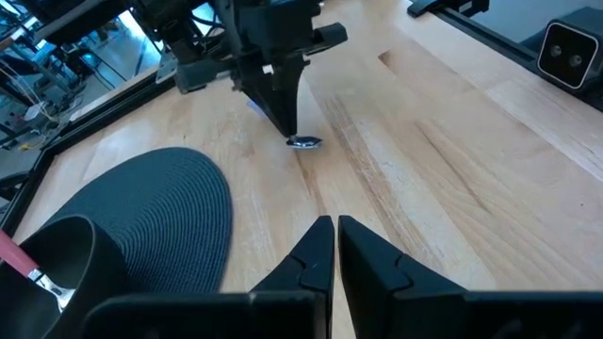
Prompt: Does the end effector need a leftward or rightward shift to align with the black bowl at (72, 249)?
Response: Left.

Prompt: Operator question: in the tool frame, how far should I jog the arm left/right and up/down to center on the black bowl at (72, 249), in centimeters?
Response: 24.4 centimeters to the left, then 12.0 centimeters down.

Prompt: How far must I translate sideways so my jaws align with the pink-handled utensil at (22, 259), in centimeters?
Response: 28.3 centimeters to the left.

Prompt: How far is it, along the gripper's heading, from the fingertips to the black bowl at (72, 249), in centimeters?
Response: 16.1 centimeters.

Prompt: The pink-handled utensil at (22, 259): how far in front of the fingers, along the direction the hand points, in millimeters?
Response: 148 millimeters.

